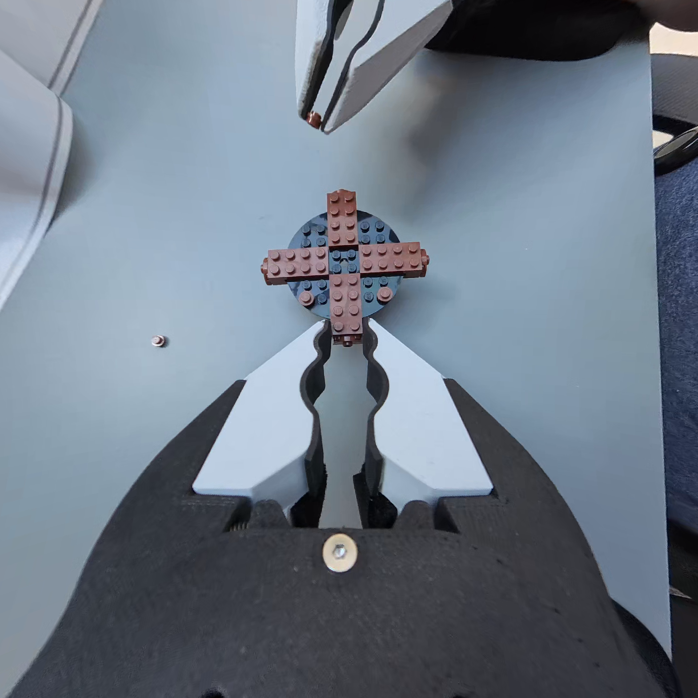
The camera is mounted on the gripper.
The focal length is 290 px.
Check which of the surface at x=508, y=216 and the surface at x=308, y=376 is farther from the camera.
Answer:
surface at x=508, y=216
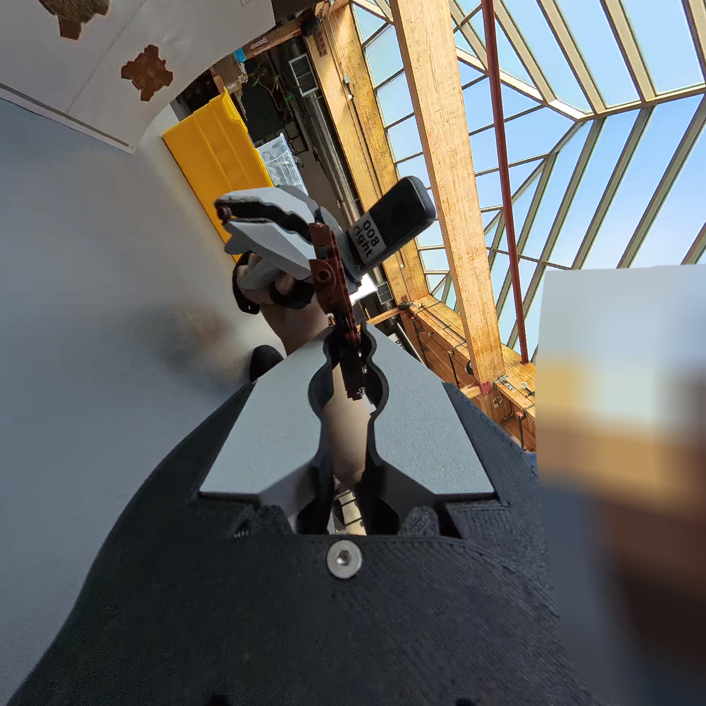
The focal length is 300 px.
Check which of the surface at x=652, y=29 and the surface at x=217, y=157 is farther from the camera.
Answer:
surface at x=652, y=29
